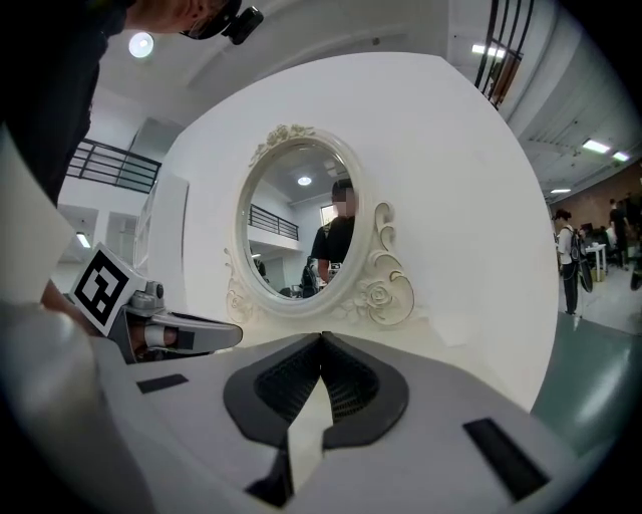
Camera-to-point at (x=254, y=133) range? Answer in mm.
The camera is 563 mm from the point at (x=254, y=133).
How far off is the point at (x=252, y=131) from the point at (x=401, y=156)? Answer in mm.
Straight line: 689 mm.
Estimate how far from the lens the point at (x=252, y=131) is. Answer in mm.
I'd estimate 573 mm.
Along the viewing direction, how far away is the point at (x=258, y=332)? Answer in mm.
Somewhere near 486 mm.
What's the z-distance of the point at (x=308, y=156) from the camera? Answer in mm.
Estimated at 492 mm.
Depth reading at the point at (x=334, y=133)? Answer in mm.
The camera is 421 mm from the point at (x=334, y=133).
